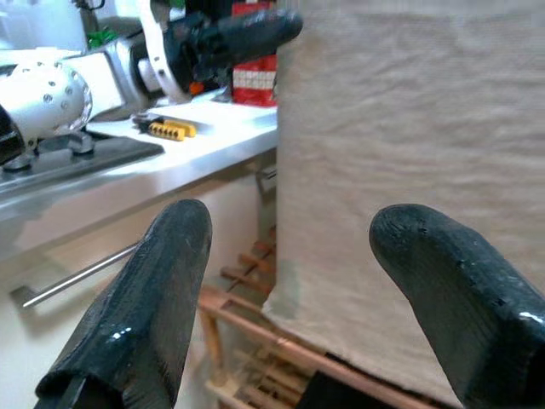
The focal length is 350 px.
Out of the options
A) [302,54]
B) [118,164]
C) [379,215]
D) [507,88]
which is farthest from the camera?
[118,164]

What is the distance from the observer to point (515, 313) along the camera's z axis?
56 mm

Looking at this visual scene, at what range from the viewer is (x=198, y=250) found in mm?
87

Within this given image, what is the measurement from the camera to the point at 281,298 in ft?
1.24

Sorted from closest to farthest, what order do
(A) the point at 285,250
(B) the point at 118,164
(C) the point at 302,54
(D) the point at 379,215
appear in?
(D) the point at 379,215 → (C) the point at 302,54 → (A) the point at 285,250 → (B) the point at 118,164

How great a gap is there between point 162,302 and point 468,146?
225 millimetres

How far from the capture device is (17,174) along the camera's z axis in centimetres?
36.9

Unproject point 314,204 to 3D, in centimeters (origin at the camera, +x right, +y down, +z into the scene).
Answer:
(3.8, 0.4, 31.0)

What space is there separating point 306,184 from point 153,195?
23.0cm

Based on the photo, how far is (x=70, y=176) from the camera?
391 mm

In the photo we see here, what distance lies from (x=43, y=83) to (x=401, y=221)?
0.898 feet

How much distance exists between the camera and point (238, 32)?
0.784ft

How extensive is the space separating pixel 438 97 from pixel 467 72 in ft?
0.07

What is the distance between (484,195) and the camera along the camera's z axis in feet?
0.75

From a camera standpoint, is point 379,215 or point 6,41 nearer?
point 379,215

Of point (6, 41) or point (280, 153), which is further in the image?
point (6, 41)

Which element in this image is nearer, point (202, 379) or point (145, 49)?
point (145, 49)

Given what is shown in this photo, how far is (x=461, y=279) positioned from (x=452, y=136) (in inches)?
7.45

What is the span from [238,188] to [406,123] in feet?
1.28

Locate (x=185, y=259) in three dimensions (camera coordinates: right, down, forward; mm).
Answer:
(-19, 13, 75)

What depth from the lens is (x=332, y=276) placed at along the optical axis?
0.33 metres

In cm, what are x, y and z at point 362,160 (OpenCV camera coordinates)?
(7.0, -3.0, 26.8)

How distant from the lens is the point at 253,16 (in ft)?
0.78
